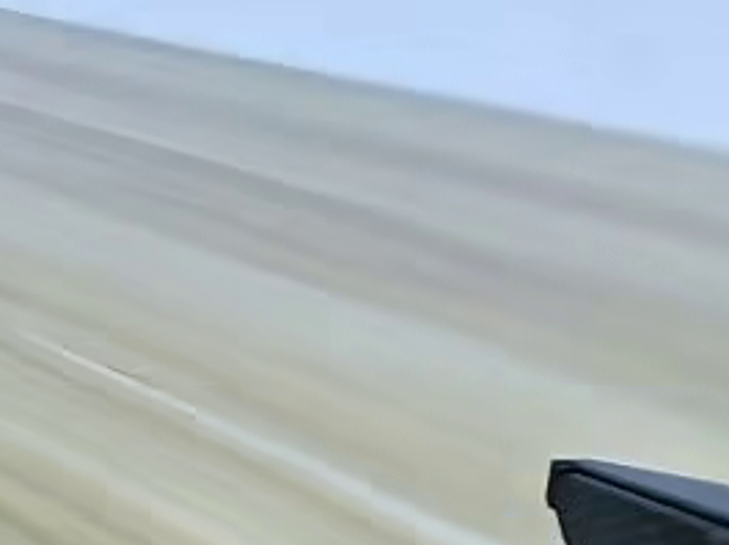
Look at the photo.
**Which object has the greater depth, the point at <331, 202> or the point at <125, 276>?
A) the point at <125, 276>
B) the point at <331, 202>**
B

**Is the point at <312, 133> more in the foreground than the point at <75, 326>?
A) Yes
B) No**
B

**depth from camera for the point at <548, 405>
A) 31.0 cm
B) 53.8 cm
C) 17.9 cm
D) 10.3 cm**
A

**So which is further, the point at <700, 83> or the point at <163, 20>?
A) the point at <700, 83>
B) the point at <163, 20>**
B

